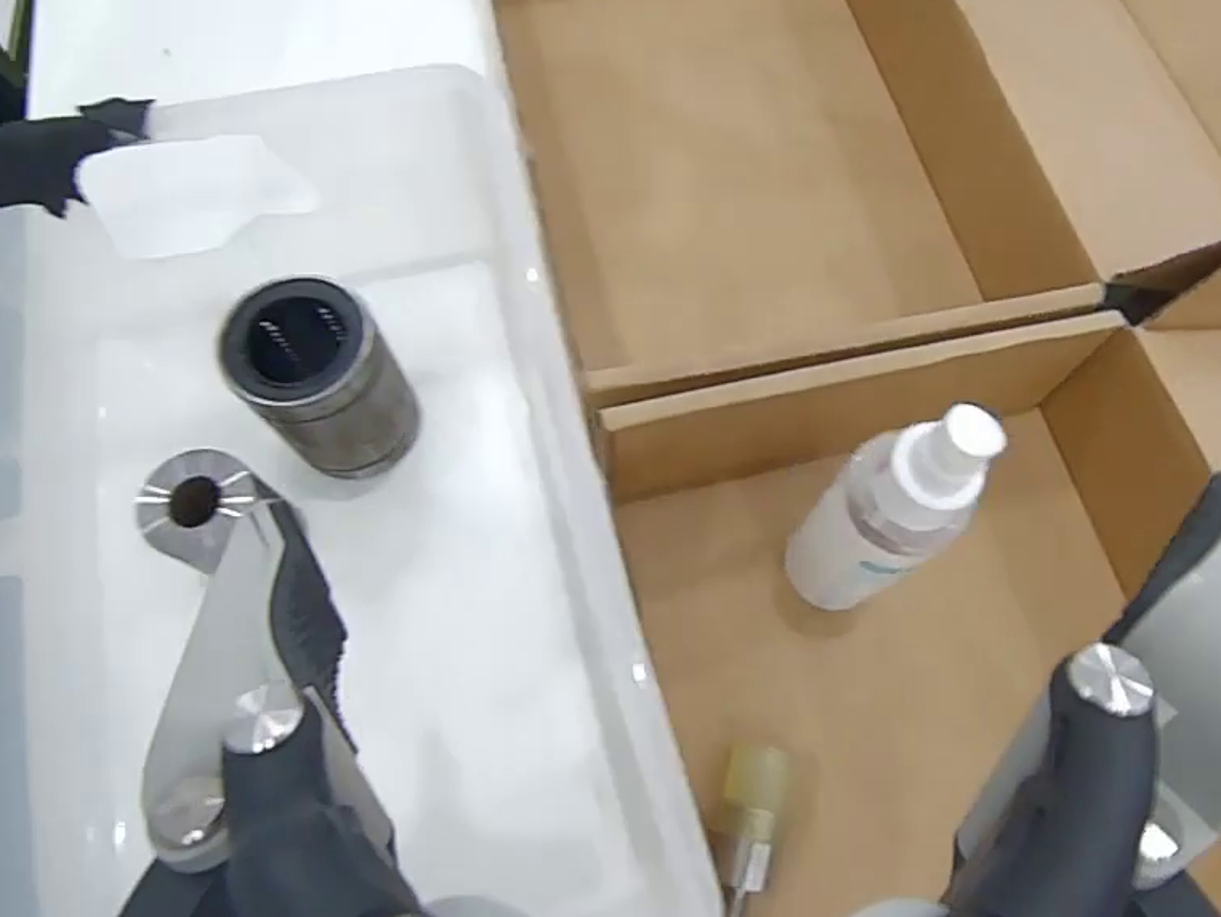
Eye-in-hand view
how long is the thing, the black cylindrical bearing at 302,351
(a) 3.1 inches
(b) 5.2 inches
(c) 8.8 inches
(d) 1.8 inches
a
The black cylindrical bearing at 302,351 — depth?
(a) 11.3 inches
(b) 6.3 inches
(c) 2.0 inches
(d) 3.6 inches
a
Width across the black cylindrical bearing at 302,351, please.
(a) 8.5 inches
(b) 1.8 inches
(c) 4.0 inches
b
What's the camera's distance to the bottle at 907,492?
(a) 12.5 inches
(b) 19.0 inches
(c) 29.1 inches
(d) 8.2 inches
d
